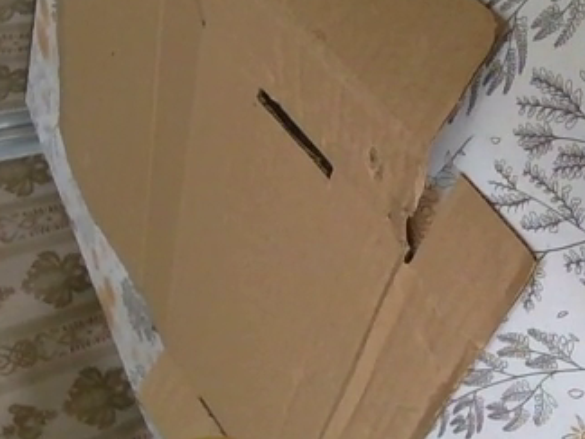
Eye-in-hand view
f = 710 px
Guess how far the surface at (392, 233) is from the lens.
0.279 m
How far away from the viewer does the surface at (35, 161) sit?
0.887 m
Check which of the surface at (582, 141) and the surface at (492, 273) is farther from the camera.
the surface at (492, 273)
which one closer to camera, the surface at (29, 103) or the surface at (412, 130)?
the surface at (412, 130)
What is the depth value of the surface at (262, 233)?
0.368 m
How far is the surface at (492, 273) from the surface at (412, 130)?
0.057 m
